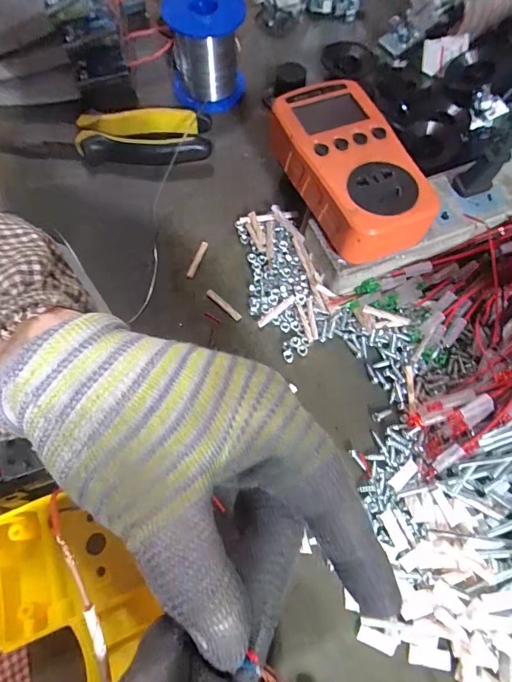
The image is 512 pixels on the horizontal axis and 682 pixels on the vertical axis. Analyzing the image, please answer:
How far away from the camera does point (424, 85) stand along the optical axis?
0.305 m

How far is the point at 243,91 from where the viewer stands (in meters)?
0.325

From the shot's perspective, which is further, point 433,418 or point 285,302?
point 285,302

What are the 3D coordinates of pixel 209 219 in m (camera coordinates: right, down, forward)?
(-0.035, -0.091, 0.284)

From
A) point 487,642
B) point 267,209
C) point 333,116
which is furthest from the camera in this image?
point 267,209

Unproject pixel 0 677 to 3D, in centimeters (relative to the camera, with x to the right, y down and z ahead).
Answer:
(-12.7, 16.7, 19.0)

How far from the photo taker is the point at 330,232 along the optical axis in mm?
231

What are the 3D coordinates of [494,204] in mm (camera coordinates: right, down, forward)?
(160, -91, 256)

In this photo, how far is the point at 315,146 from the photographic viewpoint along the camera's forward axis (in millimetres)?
225

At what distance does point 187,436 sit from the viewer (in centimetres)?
11.7

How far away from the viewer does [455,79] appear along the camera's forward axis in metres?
0.295

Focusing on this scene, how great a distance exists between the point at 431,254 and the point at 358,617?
21.7 cm

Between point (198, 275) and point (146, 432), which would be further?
point (198, 275)

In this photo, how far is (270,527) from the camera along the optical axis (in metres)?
0.135

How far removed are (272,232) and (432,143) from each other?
0.130 meters

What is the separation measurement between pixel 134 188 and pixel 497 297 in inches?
10.58

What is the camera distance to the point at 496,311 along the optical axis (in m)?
0.242

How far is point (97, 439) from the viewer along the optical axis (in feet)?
0.363

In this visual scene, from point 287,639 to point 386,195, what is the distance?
0.775 ft

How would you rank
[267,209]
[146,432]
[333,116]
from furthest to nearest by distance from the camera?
[267,209]
[333,116]
[146,432]

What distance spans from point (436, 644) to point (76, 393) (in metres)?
0.213

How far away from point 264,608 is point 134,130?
1.056 ft

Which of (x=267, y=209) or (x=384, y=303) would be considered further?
(x=267, y=209)
